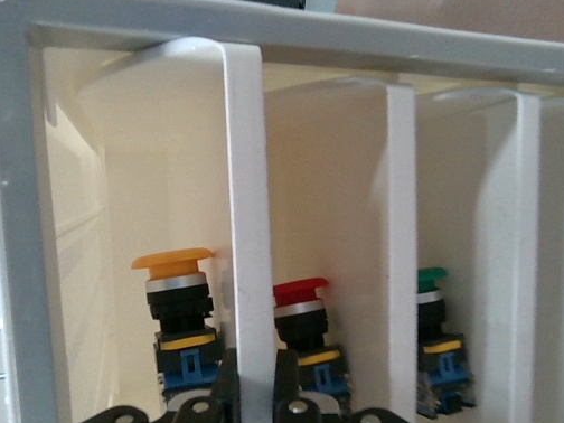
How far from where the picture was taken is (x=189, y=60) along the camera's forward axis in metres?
0.137

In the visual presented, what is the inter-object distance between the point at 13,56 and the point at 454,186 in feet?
0.670

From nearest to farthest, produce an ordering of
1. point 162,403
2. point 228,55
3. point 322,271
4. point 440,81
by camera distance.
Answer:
point 228,55 → point 440,81 → point 162,403 → point 322,271

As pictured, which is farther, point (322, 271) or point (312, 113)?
point (322, 271)

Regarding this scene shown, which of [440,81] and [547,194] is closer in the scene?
[440,81]

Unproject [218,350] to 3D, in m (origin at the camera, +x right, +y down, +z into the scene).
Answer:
(-0.030, 0.066, 0.202)

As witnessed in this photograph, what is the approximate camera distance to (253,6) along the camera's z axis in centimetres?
13.9

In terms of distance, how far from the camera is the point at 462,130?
0.736ft

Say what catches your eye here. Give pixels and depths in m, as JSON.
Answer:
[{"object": "orange-capped button", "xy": [175, 290], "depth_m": 0.207}]

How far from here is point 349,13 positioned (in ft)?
1.779

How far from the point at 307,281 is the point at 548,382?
16.3cm

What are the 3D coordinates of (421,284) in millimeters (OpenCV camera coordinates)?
(77, 41, 238)

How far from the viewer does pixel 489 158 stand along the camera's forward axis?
0.686ft

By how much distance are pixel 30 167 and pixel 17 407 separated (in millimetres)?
69

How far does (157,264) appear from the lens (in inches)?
8.32

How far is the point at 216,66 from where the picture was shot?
0.141 meters

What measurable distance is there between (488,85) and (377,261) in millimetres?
92

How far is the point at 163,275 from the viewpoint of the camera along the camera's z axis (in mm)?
211
